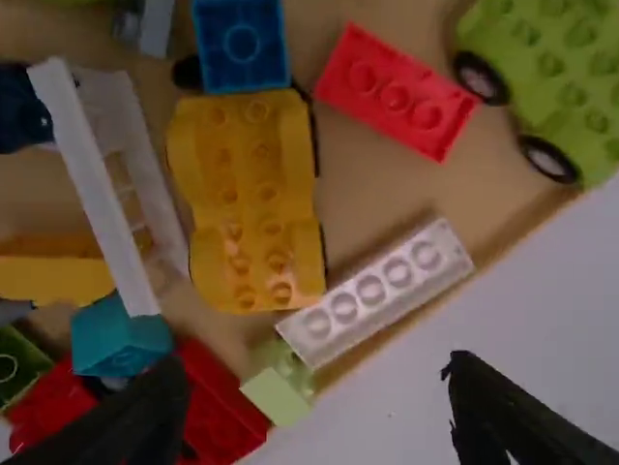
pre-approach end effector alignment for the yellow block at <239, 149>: left 3 cm / up 4 cm
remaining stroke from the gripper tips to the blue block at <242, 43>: 9 cm
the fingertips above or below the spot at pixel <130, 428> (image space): above
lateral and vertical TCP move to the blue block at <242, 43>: left 3 cm / up 8 cm
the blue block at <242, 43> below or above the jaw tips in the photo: above
